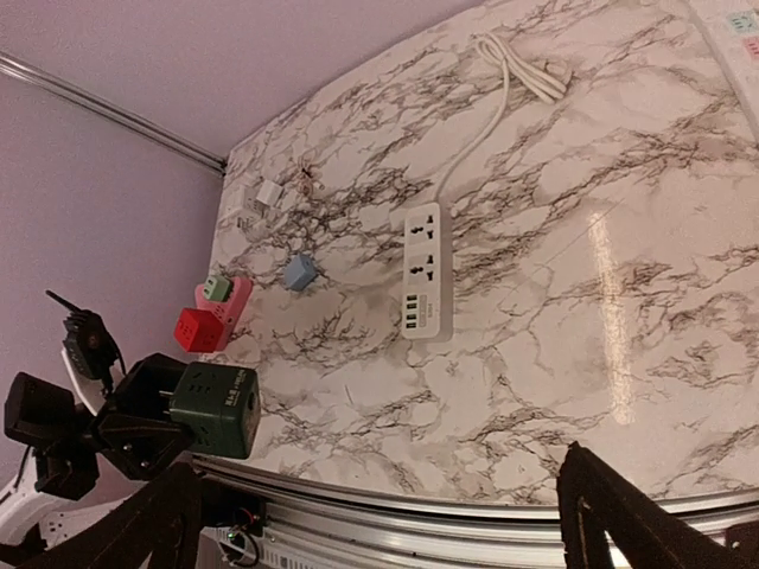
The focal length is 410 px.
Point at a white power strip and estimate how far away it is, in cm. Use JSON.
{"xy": [428, 257], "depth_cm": 45.6}
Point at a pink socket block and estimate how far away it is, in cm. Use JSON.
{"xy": [228, 311], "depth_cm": 69.4}
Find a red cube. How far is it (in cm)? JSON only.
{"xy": [198, 328], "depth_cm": 64.6}
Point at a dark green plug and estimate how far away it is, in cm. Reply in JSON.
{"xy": [215, 400], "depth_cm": 26.9}
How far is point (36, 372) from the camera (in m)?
0.567
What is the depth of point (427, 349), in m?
0.461
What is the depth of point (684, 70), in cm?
32.6
